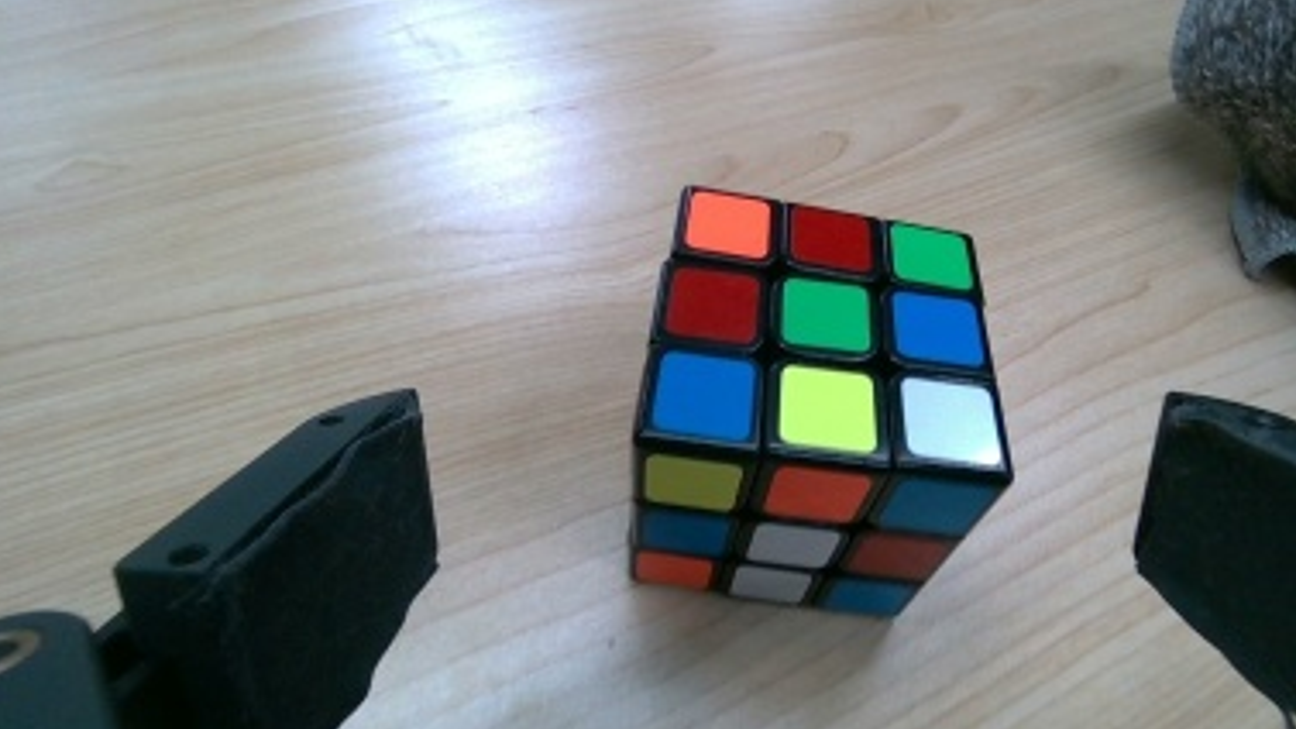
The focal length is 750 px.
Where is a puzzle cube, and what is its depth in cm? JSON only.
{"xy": [819, 404], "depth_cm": 10.3}
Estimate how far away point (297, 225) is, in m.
0.202
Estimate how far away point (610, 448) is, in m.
0.170
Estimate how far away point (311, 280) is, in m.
0.191
